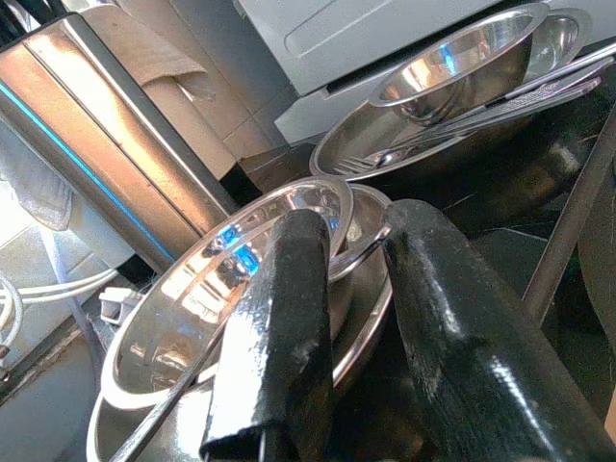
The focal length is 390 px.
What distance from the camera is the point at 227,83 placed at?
2.011 ft

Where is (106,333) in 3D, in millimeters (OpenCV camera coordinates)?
(-202, 111, 384)

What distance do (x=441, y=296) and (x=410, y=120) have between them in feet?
0.72

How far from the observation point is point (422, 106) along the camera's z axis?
9.31 inches

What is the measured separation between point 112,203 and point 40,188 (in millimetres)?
111

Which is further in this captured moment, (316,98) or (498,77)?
(316,98)

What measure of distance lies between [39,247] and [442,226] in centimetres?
55.8

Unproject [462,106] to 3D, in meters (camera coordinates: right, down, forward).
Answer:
(0.095, -0.072, 0.233)

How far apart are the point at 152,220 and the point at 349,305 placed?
262 mm

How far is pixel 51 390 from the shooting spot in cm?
46.0

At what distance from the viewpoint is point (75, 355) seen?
46.8 cm

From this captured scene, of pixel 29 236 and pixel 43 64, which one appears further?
pixel 29 236

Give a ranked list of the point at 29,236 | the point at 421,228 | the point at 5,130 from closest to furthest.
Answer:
the point at 421,228
the point at 5,130
the point at 29,236

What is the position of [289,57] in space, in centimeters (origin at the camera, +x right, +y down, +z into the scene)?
(-2.4, -22.0, 50.7)

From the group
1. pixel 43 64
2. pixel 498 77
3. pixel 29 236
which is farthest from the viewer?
pixel 29 236

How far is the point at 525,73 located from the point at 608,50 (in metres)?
0.08

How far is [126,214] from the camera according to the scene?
344 mm

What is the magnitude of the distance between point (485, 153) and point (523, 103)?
0.05 m

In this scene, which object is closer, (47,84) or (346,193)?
(346,193)

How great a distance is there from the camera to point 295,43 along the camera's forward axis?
486mm

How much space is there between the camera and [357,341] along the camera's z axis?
12.9 cm

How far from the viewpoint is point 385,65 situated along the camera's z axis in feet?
1.38

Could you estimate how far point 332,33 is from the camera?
0.44 metres
